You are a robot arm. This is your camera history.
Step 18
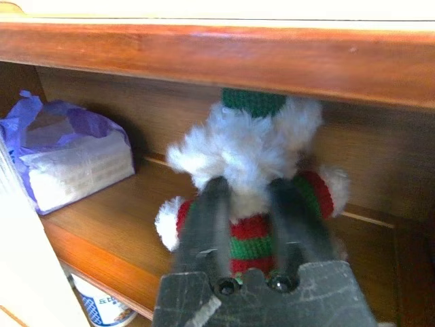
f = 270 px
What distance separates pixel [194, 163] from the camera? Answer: The depth is 4.7 inches.
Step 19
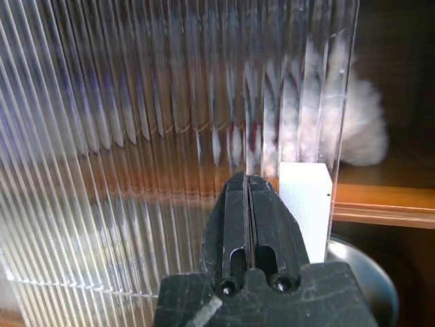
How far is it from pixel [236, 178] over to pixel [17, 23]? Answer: Somewhere around 6.4 inches.
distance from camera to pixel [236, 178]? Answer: 4.3 inches.
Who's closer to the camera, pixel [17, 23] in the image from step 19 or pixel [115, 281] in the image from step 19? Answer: I'd say pixel [17, 23] in the image from step 19.
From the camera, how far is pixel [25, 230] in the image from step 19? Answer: Somewhere near 9.1 inches.
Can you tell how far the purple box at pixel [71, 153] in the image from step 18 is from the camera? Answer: The depth is 11.4 inches.
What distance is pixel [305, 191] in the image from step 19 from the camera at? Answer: Approximately 4.6 inches.
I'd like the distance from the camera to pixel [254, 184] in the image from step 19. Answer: Somewhere near 4.0 inches.
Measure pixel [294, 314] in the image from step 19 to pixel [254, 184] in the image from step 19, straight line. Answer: Straight line: 2.0 inches.
